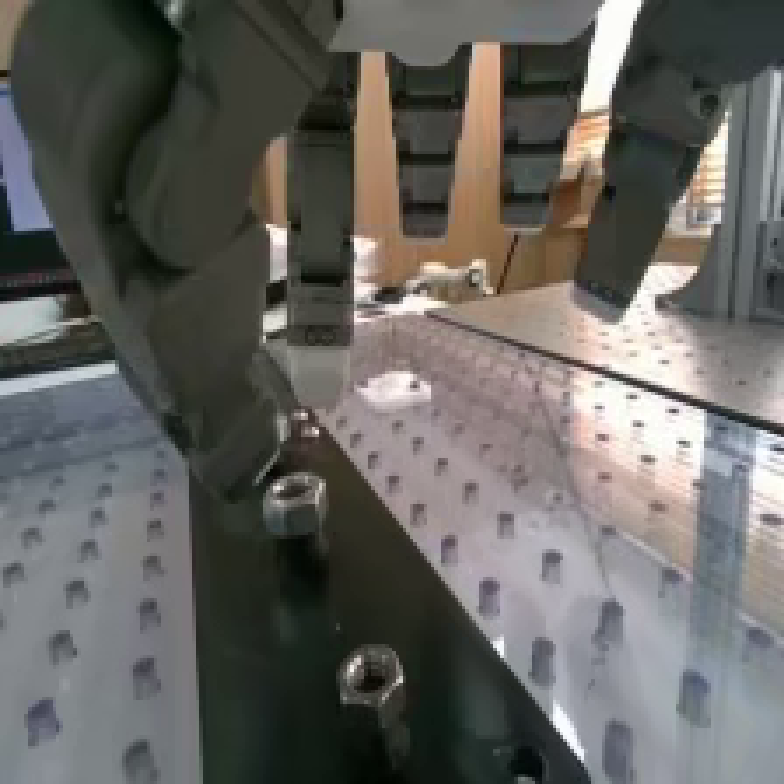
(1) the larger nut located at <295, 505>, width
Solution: I'd estimate 2.0 centimetres.
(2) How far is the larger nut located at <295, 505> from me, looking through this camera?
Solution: Somewhere near 14.8 centimetres.
